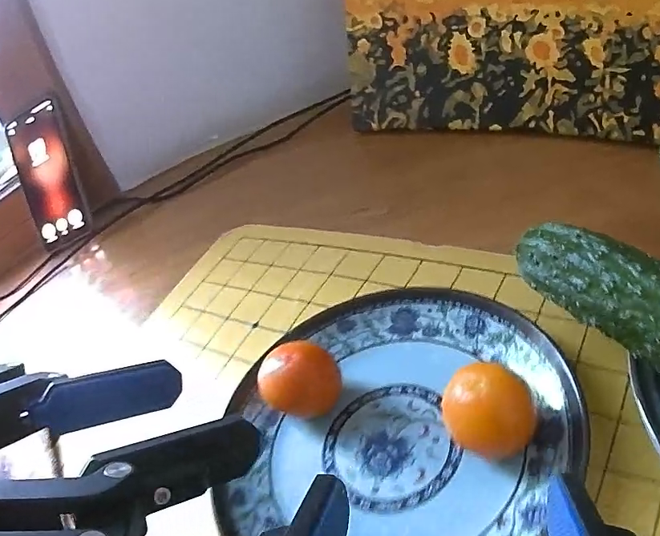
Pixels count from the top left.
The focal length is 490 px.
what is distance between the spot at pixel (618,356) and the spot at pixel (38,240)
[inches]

About 22.7 inches, straight-line.

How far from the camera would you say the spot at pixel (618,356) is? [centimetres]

Maybe 17.6 centimetres.

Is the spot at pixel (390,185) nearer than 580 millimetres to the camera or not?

yes

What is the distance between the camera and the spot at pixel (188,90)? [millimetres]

The spot at pixel (188,90) sits about 495 millimetres away.

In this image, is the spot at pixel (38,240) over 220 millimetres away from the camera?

yes

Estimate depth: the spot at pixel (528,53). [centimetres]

It's about 31.8 centimetres away.

